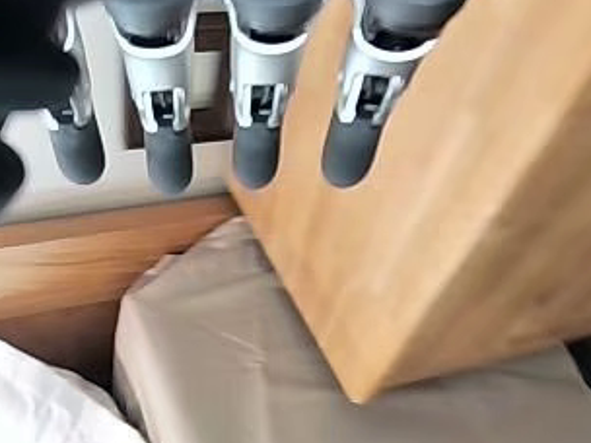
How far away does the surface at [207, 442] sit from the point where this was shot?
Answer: 55.5 centimeters.
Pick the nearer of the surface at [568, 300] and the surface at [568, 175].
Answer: The surface at [568, 175].
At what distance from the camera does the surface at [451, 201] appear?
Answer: 44.9 centimeters.
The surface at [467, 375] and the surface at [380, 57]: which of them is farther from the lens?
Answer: The surface at [467, 375].
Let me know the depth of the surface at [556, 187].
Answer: 43.6 centimeters.
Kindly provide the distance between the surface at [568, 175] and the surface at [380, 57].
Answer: 31.3 centimeters.
